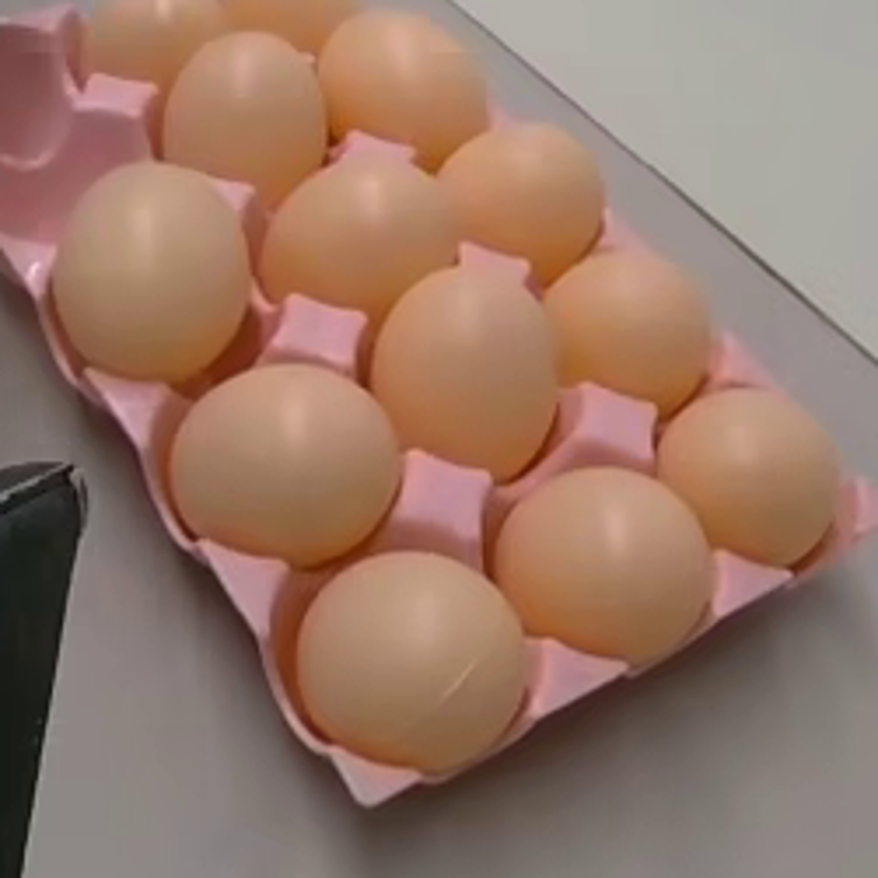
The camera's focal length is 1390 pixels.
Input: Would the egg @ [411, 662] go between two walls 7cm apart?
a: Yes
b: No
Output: a
